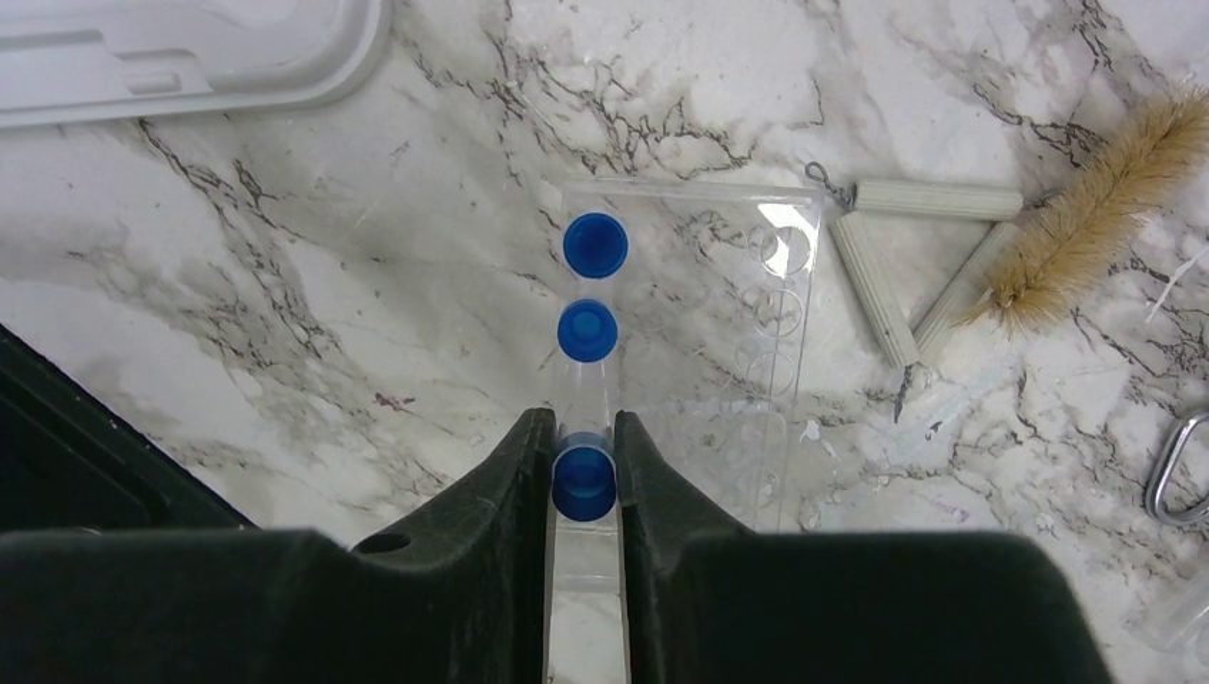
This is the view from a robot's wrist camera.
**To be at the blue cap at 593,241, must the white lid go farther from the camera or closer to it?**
Closer

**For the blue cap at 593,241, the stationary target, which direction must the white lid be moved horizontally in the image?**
Right

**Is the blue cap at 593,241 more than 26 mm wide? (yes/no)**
No

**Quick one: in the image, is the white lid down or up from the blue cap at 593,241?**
Up

